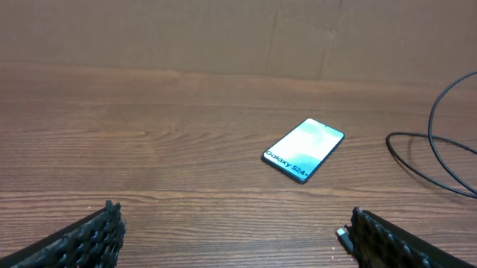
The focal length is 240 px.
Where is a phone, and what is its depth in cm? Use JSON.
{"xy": [297, 155], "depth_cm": 36.8}
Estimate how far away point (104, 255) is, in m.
0.084
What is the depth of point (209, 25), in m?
0.548
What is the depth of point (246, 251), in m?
0.250
